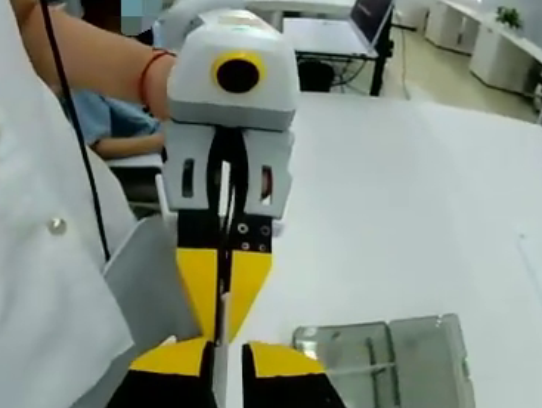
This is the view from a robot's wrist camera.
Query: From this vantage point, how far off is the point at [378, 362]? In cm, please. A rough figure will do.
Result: That's 33cm.
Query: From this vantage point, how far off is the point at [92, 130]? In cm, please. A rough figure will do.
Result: That's 76cm.
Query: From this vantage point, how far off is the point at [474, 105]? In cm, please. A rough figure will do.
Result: That's 253cm.
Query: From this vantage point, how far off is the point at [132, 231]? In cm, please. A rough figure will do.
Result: That's 28cm.
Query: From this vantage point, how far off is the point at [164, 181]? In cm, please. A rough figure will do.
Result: That's 16cm.
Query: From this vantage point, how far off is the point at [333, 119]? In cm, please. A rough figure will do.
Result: That's 70cm.
